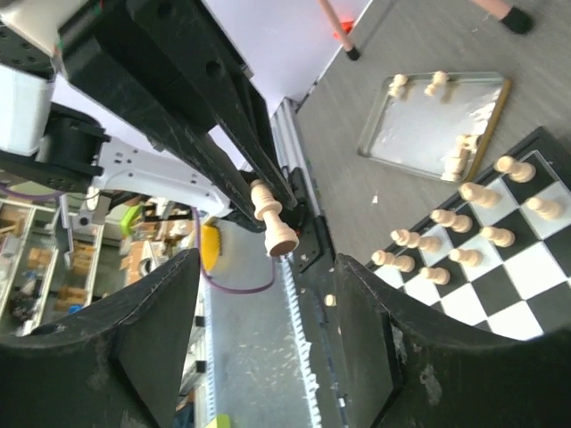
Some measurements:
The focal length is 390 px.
* **range to the tray seen at column 416, row 124 from gripper tips:** 0.406 meters.
* **fingertip-to-board seen at column 555, row 281 lateral offset:** Right: 0.220 meters.
* **the board seen at column 555, row 281 depth from viewpoint:** 0.293 meters.
